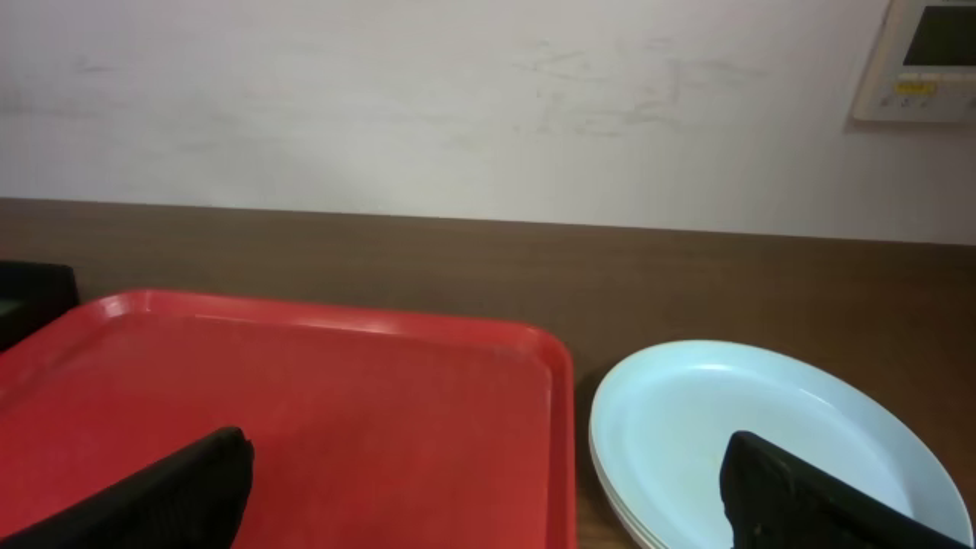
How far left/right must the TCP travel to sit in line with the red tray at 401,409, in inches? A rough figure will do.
Roughly 2 inches to the left.

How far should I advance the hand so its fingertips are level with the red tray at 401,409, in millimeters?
I'd say 194 millimeters.

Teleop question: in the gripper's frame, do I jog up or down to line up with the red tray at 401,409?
You'd move down.

